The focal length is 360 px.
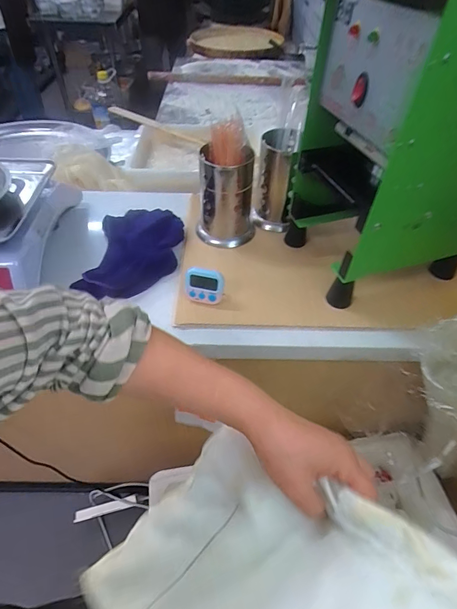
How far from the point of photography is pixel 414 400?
620 mm

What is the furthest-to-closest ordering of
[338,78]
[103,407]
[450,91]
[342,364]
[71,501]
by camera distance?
[71,501] > [103,407] > [342,364] > [338,78] > [450,91]

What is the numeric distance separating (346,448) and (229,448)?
0.133 meters

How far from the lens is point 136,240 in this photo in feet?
2.247

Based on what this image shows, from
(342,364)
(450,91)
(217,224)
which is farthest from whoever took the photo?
(217,224)

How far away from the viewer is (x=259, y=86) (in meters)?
1.838

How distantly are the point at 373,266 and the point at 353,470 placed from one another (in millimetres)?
349

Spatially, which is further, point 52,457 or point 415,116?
point 52,457

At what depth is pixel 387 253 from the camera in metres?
0.558

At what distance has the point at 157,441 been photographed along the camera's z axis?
101.4cm

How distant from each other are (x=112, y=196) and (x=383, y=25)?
0.657 metres

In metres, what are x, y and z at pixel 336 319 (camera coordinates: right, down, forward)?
(0.186, 0.026, 0.618)

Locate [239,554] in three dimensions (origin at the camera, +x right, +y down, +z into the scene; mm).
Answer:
(11, 250, 360)

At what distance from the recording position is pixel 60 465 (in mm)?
974

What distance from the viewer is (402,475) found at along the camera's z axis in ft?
2.533

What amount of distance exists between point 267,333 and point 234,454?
23.2 centimetres

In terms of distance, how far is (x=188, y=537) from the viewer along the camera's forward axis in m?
0.388

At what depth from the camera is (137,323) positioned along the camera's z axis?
1.069 feet

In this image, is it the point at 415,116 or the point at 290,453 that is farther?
the point at 415,116

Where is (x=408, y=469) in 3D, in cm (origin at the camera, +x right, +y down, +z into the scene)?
(38.5, 35.3, 77.2)

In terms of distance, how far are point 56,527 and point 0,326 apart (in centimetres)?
115.5

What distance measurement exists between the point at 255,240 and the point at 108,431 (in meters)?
0.650

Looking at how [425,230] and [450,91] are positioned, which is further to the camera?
[425,230]
